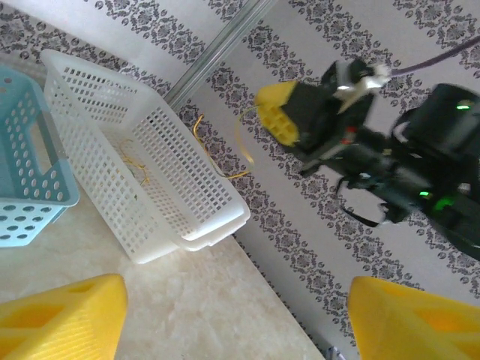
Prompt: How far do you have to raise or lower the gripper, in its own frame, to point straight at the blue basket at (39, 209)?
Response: 3 in down

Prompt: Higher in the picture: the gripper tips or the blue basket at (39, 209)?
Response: the blue basket at (39, 209)

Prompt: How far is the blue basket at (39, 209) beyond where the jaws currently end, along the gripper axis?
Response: 6 in

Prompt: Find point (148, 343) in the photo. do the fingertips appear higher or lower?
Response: higher

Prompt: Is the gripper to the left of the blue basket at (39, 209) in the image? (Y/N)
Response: N

